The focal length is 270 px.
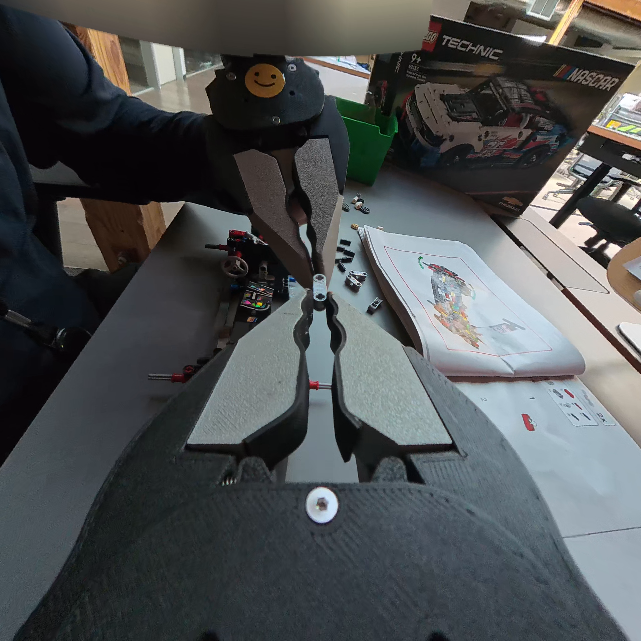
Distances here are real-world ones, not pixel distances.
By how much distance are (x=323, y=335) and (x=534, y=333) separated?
243 mm

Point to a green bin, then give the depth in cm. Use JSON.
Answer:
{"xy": [367, 145], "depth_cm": 51.0}

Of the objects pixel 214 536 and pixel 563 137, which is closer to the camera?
pixel 214 536

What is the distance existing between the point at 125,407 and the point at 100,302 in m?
0.274

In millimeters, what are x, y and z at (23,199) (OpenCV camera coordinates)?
(-270, -111, 245)

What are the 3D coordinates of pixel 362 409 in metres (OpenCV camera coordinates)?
(0.011, 0.024, 0.072)

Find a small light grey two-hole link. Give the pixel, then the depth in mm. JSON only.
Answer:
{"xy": [319, 290], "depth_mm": 143}

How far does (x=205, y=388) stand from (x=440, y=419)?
66 millimetres

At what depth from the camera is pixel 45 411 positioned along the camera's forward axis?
0.175m

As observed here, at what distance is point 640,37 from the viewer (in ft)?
15.405

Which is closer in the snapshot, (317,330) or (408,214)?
(317,330)

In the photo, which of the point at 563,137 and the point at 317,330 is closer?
the point at 317,330

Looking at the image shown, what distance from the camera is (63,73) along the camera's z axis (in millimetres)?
252

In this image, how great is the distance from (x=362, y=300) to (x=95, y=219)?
1086 mm

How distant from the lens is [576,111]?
500mm

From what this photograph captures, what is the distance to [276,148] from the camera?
185 mm

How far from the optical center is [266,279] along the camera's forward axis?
263 millimetres

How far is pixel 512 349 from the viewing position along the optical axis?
28.3cm

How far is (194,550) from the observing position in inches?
1.73
